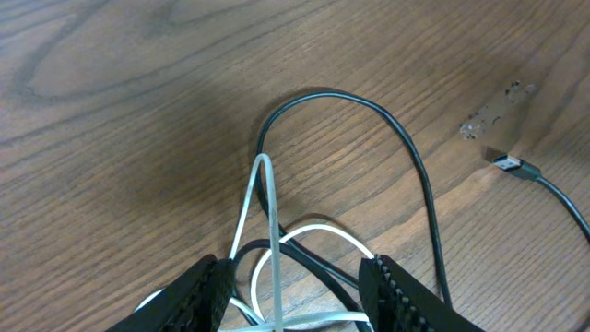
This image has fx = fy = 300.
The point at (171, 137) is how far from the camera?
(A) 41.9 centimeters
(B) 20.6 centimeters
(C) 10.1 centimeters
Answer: B
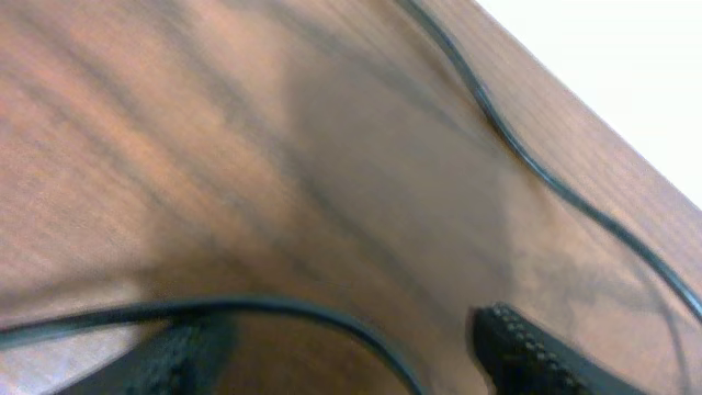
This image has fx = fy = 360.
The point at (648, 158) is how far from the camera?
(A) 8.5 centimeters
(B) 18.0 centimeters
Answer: B
